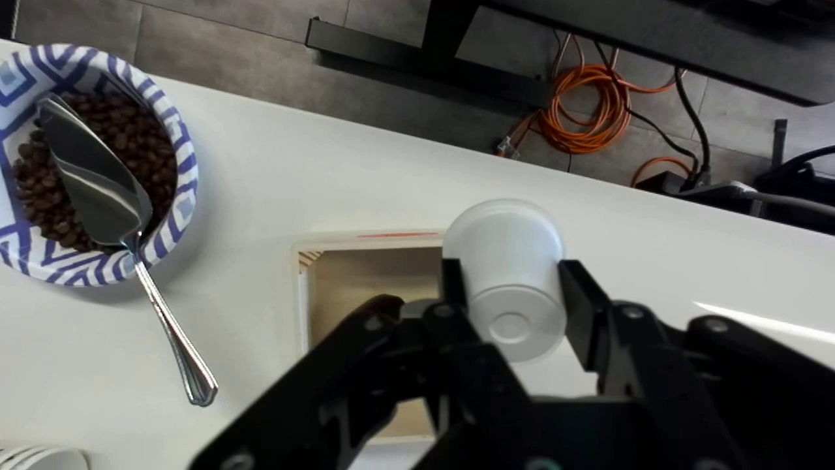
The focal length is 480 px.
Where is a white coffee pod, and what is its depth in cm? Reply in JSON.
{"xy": [507, 277], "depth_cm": 15.0}
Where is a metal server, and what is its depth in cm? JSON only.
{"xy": [104, 189], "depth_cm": 31.2}
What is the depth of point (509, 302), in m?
0.150
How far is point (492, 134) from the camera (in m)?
1.141
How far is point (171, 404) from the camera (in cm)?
36.0
